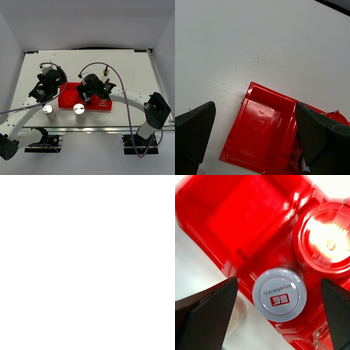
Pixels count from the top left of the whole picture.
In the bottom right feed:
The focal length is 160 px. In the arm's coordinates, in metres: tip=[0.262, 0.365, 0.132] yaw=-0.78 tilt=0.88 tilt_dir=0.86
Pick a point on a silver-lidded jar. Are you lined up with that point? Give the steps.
Silver-lidded jar: pixel (279, 295)
Going straight down, the gripper lands at: (281, 278)
Error right in the picture: about -0.002 m
Error up in the picture: about -0.018 m
Picture right, in the arm's axes = (cos(yaw), sin(yaw)) = (cos(-0.78), sin(-0.78)) = (0.711, -0.703)
Picture up, in the arm's axes = (-sin(yaw), cos(yaw)) = (0.703, 0.711)
Move = error right * picture right + error up * picture up = -0.002 * (0.711, -0.703) + (-0.018) * (0.703, 0.711) = (-0.014, -0.011) m
New position = tip + move = (0.262, 0.365) + (-0.014, -0.011) = (0.248, 0.354) m
Distance to move = sqrt((-0.014)^2 + (-0.011)^2) = 0.018 m
Lined up (within 0.02 m)? 0.018 < 0.02, so yes
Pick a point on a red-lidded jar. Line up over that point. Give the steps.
Red-lidded jar: pixel (331, 239)
Going straight down, the gripper lands at: (281, 278)
Error right in the picture: about 0.045 m
Error up in the picture: about 0.036 m
Picture right, in the arm's axes = (cos(yaw), sin(yaw)) = (cos(-0.78), sin(-0.78)) = (0.711, -0.703)
Picture up, in the arm's axes = (-sin(yaw), cos(yaw)) = (0.703, 0.711)
Move = error right * picture right + error up * picture up = 0.045 * (0.711, -0.703) + 0.036 * (0.703, 0.711) = (0.057, -0.006) m
New position = tip + move = (0.262, 0.365) + (0.057, -0.006) = (0.319, 0.359) m
Distance to move = sqrt(0.057^2 + (-0.006)^2) = 0.057 m
Lined up to begin with (within 0.02 m)? 0.057 >= 0.02, so no
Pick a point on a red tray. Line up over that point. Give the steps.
Red tray: pixel (238, 210)
Going straight down, the gripper lands at: (281, 278)
Error right in the picture: about -0.085 m
Error up in the picture: about 0.106 m
Picture right, in the arm's axes = (cos(yaw), sin(yaw)) = (cos(-0.78), sin(-0.78)) = (0.711, -0.703)
Picture up, in the arm's axes = (-sin(yaw), cos(yaw)) = (0.703, 0.711)
Move = error right * picture right + error up * picture up = -0.085 * (0.711, -0.703) + 0.106 * (0.703, 0.711) = (0.014, 0.135) m
New position = tip + move = (0.262, 0.365) + (0.014, 0.135) = (0.276, 0.500) m
Distance to move = sqrt(0.014^2 + 0.135^2) = 0.136 m
Lined up to begin with (within 0.02 m)? 0.136 >= 0.02, so no
